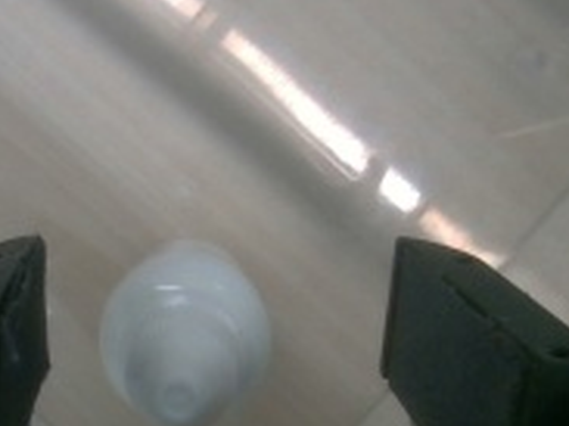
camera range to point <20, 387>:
8.4 centimetres
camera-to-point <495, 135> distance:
18.3 centimetres
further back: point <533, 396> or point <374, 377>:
Point <374, 377>
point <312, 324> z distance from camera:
17.7 centimetres
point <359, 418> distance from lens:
18.0 centimetres
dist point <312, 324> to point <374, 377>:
2.1 centimetres
